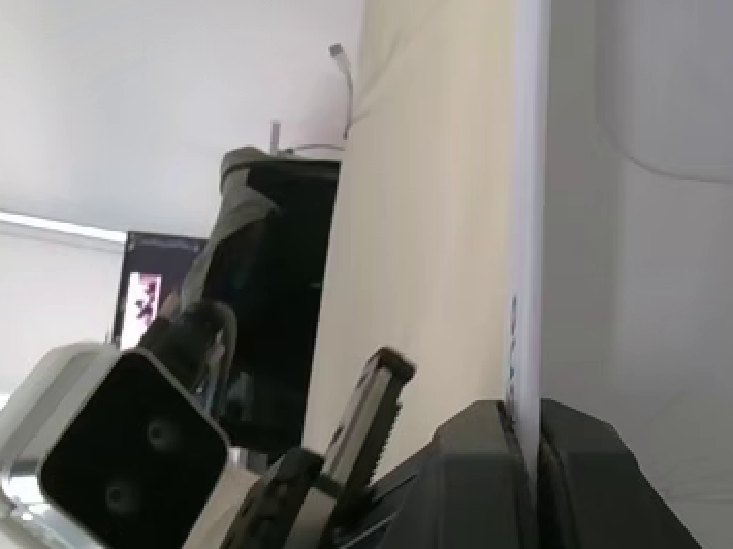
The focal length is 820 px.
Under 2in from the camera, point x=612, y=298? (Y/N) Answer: N.
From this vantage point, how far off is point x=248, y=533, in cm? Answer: 18.2cm.
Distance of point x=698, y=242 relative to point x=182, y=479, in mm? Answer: 125mm.
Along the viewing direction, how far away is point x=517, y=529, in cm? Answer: 6.6cm.
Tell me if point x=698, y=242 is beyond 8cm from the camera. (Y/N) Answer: Y.
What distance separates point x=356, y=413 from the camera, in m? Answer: 0.208m.
